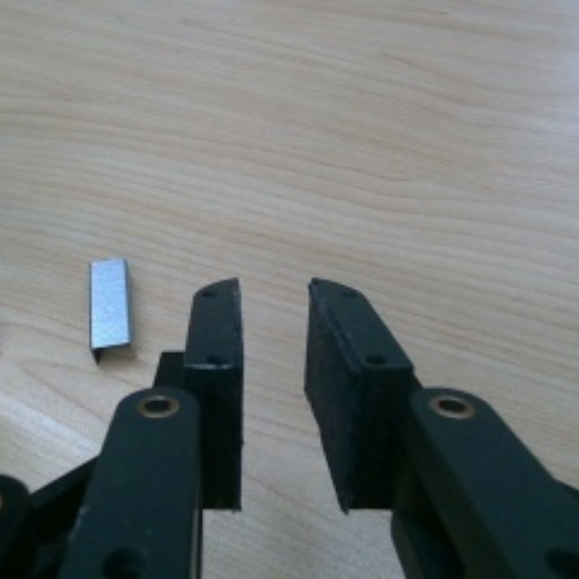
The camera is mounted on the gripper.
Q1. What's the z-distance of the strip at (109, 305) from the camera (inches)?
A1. about 6.6 inches

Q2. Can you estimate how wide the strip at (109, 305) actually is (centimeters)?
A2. about 1.2 centimeters

